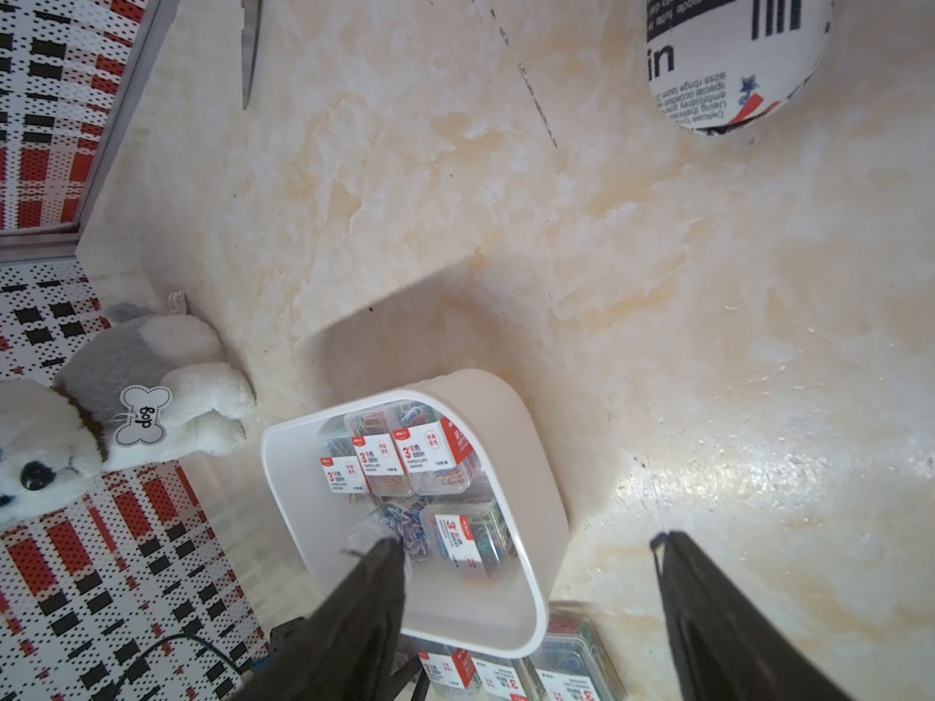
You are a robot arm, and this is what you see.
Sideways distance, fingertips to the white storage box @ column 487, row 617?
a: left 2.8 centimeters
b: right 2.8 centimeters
a

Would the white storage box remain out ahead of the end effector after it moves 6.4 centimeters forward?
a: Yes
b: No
a

